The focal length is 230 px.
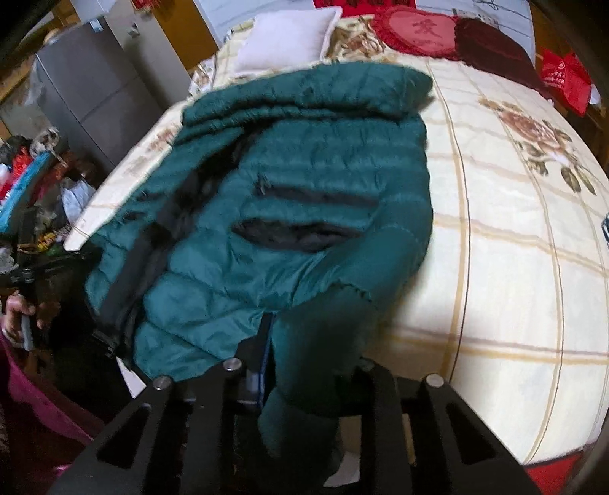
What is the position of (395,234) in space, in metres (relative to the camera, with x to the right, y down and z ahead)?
(0.058, -0.015, 0.125)

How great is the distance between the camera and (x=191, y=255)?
0.180 m

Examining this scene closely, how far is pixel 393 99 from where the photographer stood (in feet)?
0.670

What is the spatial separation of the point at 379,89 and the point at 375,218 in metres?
0.190

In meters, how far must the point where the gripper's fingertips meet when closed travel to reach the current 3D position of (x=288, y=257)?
0.047

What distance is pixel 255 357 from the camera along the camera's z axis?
0.269 feet

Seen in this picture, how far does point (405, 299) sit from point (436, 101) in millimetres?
354

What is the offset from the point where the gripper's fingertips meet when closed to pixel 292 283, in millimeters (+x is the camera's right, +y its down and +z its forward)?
(-2, -22, 13)

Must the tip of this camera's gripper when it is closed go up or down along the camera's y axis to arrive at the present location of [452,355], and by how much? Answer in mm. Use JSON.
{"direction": "down", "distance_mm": 23}

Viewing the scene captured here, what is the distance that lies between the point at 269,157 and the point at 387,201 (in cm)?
13.9

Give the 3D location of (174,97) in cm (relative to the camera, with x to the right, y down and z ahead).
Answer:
(-96.2, -130.2, 134.3)

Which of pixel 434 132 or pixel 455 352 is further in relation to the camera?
pixel 434 132

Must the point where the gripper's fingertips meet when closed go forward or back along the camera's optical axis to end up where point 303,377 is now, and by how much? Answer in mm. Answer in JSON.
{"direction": "back", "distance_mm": 60}

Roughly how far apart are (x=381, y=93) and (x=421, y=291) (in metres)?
0.226

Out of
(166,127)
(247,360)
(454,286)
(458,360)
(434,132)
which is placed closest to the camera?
(247,360)

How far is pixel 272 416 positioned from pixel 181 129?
0.496 m

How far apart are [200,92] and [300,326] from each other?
1.264m

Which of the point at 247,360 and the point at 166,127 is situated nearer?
the point at 247,360

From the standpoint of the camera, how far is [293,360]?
7.3 cm

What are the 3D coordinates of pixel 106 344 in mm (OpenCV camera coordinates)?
(-185, 83, 163)

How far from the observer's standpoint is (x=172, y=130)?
0.584 meters

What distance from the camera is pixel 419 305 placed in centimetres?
13.7

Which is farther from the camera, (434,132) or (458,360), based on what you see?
(434,132)

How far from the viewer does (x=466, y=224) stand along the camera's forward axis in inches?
5.91

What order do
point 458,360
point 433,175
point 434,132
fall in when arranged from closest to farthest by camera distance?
point 458,360 < point 433,175 < point 434,132

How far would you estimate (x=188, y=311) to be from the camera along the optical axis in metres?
0.155

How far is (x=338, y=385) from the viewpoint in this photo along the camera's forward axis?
6.9cm
